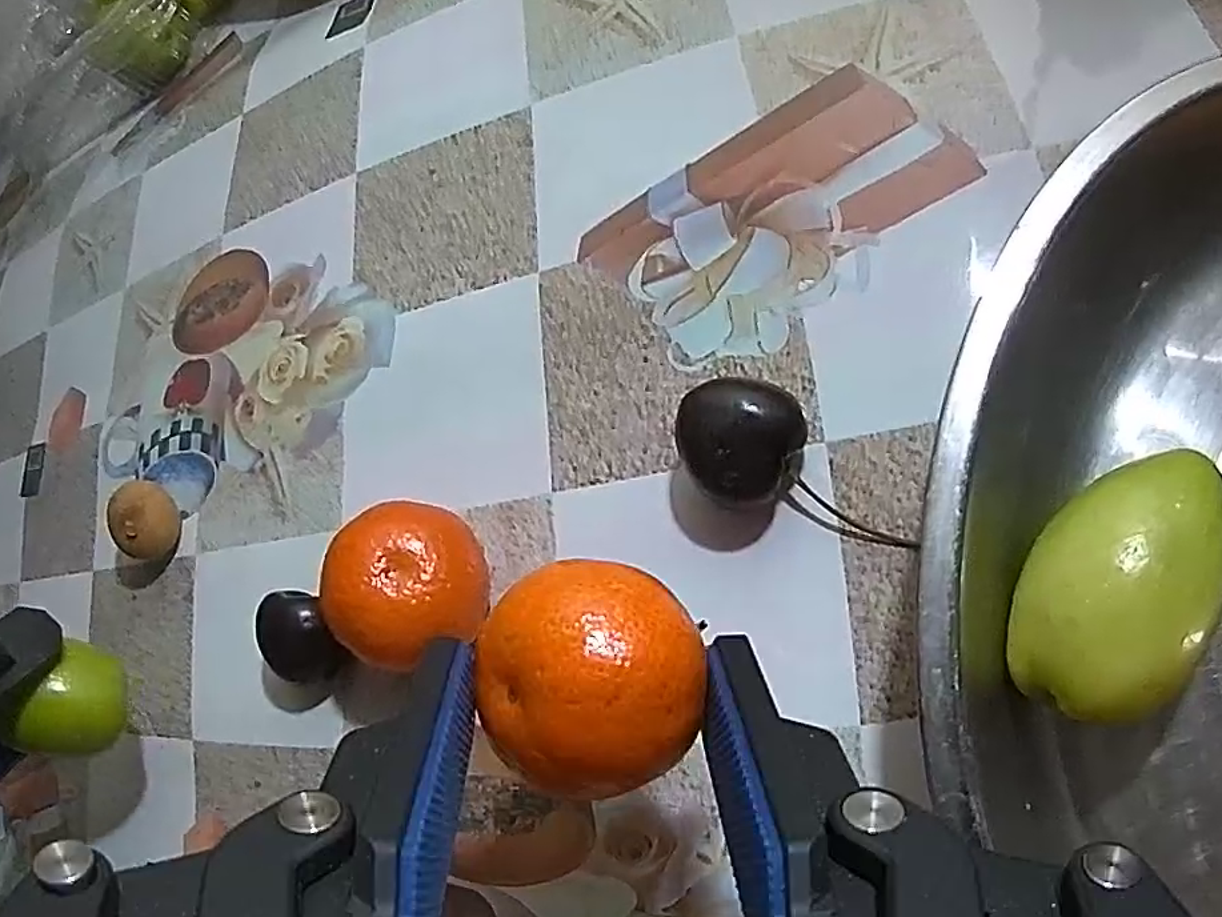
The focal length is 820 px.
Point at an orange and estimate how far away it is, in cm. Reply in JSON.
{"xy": [593, 667], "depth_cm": 10.6}
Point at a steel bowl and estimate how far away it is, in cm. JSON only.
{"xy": [1216, 281], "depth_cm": 13.7}
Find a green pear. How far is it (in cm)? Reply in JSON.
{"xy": [1118, 595], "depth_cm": 11.0}
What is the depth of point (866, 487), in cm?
16.6
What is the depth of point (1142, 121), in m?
0.125
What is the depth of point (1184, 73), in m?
0.123
